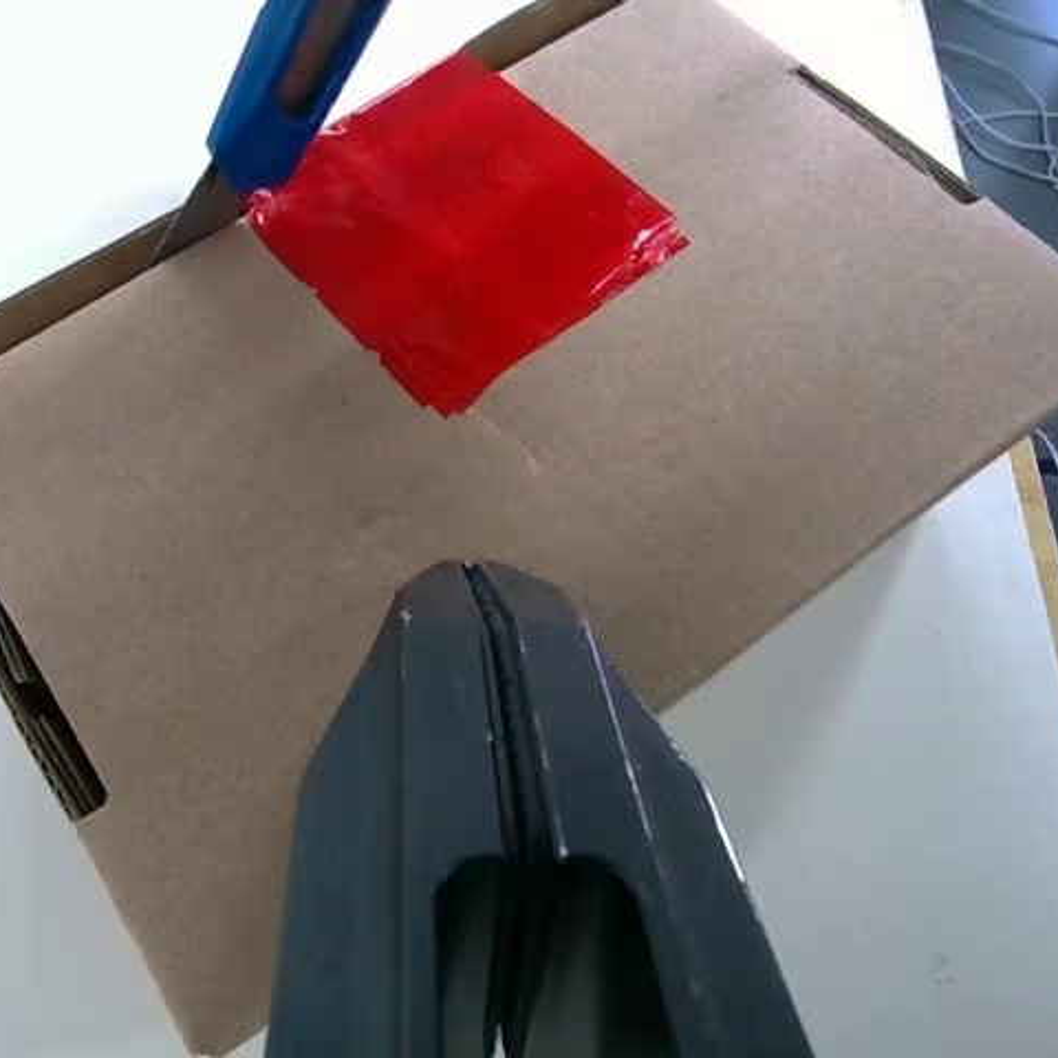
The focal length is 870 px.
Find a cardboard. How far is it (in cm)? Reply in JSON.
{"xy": [188, 490], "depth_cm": 11.7}
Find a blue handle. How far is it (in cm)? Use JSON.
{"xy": [276, 100], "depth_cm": 11.8}
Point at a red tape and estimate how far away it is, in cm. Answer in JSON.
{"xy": [448, 219], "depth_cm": 12.7}
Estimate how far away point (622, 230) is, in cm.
13.4
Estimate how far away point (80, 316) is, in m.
0.13
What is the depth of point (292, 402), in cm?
12.4
